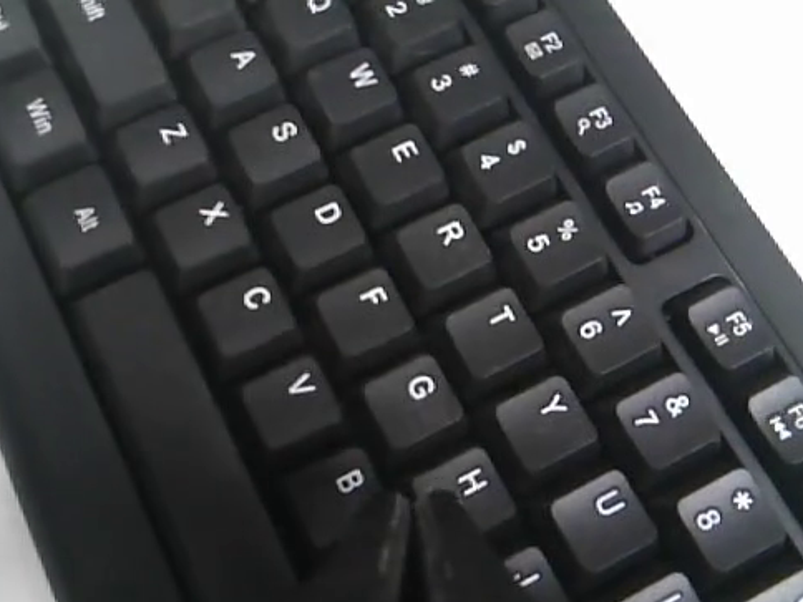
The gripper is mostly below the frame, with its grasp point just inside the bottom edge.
Operator: Give the horizontal offset in the image from the fingertips to the keyboard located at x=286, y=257. [mm] No need to be exact.
Robot: left: 22
Operator: Homework: in the wrist camera image, how far above or below the gripper axis is the keyboard (mm)? No need to be exact.
Robot: up: 40
Operator: How far must the jaws travel forward to reach the level of the keyboard (mm)? No need to be exact. Number only.
Robot: 46
